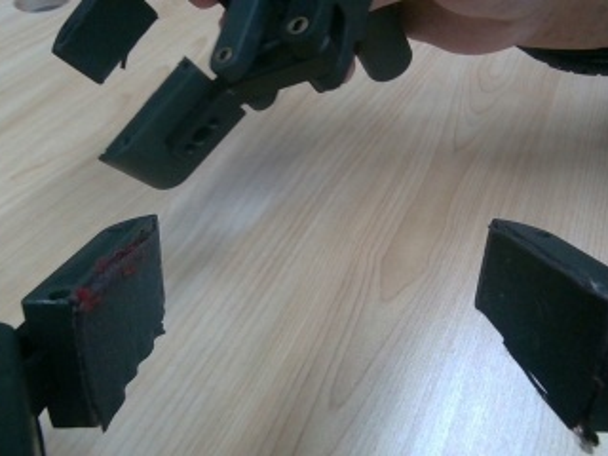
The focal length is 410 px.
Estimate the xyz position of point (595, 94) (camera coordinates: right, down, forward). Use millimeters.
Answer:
(225, -104, 328)

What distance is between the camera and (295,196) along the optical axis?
24.7 centimetres

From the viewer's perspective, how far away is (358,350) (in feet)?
0.637

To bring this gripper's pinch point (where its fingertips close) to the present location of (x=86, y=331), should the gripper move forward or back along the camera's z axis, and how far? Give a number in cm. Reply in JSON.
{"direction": "back", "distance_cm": 5.1}

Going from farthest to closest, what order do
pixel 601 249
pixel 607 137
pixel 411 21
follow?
pixel 607 137, pixel 601 249, pixel 411 21

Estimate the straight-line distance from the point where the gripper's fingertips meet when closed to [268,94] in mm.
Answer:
47

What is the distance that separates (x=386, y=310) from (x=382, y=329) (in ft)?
0.035

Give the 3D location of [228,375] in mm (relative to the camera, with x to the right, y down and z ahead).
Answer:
(-34, 66, 183)

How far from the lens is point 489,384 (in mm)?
190

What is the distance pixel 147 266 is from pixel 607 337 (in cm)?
8.3

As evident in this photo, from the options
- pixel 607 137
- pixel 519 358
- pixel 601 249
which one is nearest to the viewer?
pixel 519 358

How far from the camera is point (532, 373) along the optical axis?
3.30 inches

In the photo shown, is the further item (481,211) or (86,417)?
(481,211)

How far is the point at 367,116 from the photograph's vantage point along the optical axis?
0.295 meters

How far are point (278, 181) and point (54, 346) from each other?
7.82 inches

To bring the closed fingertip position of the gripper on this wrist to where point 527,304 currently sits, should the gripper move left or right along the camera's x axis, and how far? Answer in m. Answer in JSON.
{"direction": "right", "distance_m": 0.041}

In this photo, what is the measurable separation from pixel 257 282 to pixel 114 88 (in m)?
0.195

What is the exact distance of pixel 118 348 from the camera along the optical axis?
73mm

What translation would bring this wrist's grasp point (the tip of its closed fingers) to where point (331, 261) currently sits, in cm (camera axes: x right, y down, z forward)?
(1.1, 1.0, 10.8)

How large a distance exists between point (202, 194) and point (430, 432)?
0.555 ft

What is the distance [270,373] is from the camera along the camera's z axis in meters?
0.185

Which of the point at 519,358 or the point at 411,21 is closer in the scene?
the point at 519,358

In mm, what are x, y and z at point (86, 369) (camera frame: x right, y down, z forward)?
(-35, 22, 63)

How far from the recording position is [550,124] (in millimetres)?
303

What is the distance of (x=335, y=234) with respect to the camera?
0.762ft

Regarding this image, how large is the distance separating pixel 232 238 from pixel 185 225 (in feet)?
0.094

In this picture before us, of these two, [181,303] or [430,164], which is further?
[430,164]
